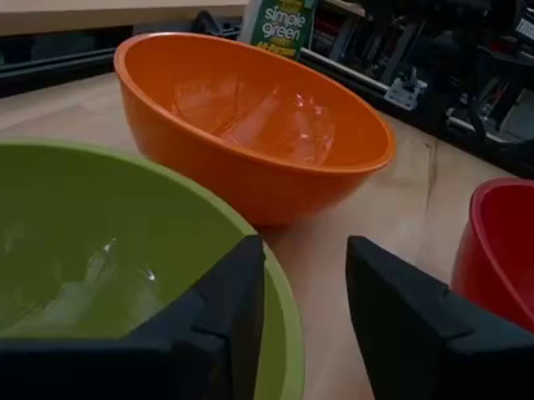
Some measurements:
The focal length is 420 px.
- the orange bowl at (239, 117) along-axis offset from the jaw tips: 0.32 meters.
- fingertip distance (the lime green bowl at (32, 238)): 0.17 meters.
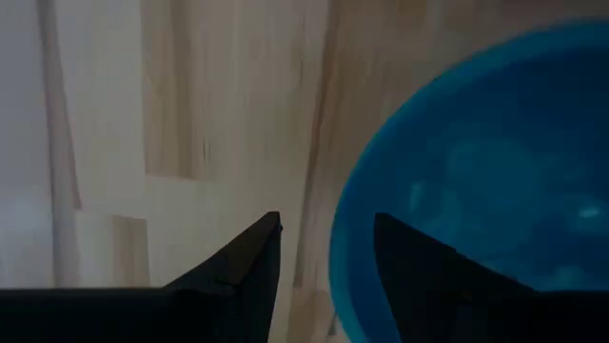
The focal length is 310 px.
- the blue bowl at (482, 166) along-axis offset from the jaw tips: 0.03 meters.
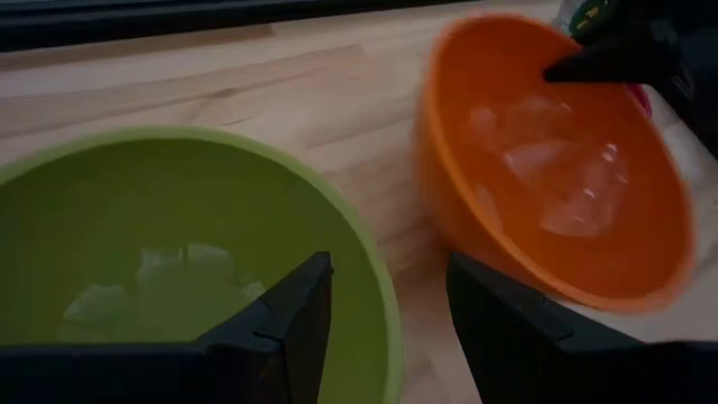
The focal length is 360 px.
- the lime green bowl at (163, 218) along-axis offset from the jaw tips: 0.08 meters.
